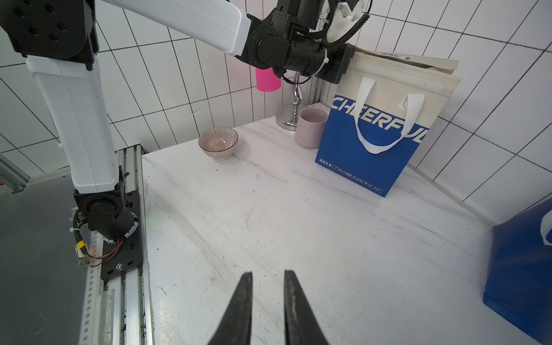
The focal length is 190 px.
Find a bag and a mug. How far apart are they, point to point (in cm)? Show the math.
Bag: pixel (394, 92), depth: about 38.5 cm
Mug: pixel (313, 116), depth: about 62.9 cm
Offset in the image plane: about 10.7 cm
Depth offset = 62.9 - 38.5 = 24.4 cm
Straight-line distance = sqrt(offset in the image plane^2 + depth offset^2) = sqrt(10.7^2 + 24.4^2) = 26.6 cm
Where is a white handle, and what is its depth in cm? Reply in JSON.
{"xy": [417, 98], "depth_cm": 35.8}
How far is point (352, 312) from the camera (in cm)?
33.1
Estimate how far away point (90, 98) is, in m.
0.267
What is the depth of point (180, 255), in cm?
40.1
